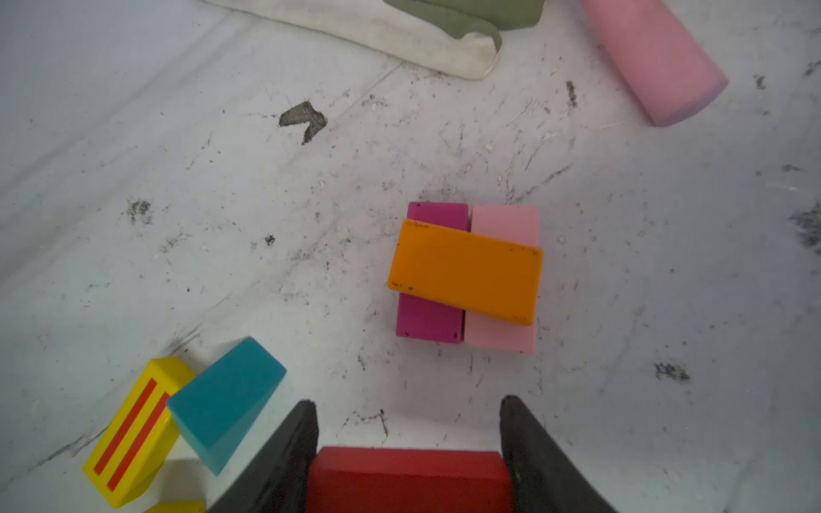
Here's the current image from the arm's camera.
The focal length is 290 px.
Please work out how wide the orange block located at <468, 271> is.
I'd put it at 2.9 cm.

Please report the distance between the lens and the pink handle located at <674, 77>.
It's about 12.4 cm away.

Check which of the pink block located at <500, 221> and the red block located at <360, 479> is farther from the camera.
I'd go with the pink block.

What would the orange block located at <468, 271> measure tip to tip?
Somewhere around 5.8 cm.

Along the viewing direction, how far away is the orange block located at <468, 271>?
Depth: 11.7 cm.

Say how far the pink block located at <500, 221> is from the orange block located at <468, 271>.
About 3.0 cm, straight-line.

